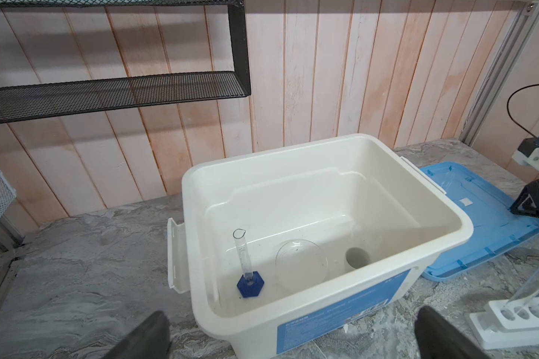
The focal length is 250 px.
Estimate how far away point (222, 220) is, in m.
0.430
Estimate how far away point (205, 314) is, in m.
0.216
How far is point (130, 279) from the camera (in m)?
0.418
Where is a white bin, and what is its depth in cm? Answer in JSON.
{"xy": [337, 193], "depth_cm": 50.3}
